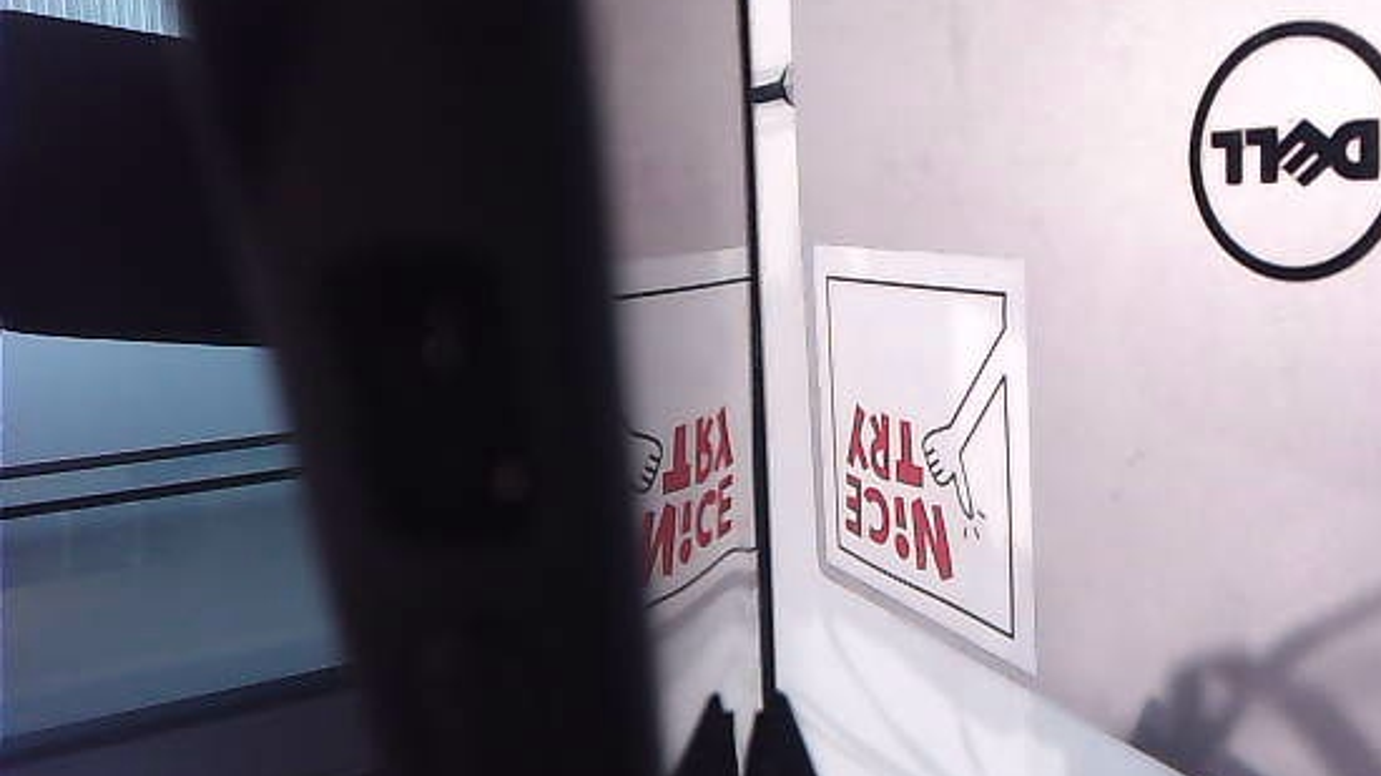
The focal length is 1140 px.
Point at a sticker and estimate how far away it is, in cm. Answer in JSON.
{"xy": [917, 332], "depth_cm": 27.4}
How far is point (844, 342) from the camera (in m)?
0.304
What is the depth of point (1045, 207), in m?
0.230
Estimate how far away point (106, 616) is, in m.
2.927
